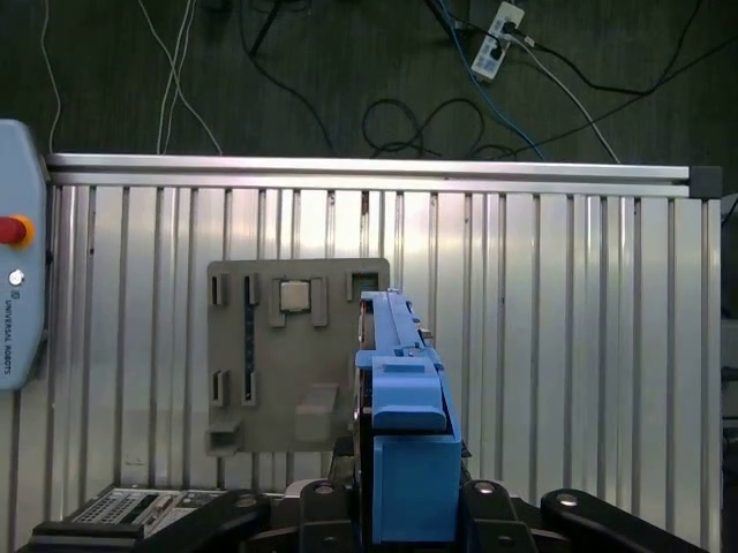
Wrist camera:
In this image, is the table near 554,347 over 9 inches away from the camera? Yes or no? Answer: Yes
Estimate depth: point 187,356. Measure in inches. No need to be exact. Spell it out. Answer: Twenty-one inches
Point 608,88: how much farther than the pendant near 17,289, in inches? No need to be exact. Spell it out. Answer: Thirty-six inches
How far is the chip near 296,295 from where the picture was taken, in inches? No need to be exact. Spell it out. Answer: Twenty inches
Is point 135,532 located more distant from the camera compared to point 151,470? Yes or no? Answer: No
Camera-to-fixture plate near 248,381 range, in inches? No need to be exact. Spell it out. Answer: Twenty inches
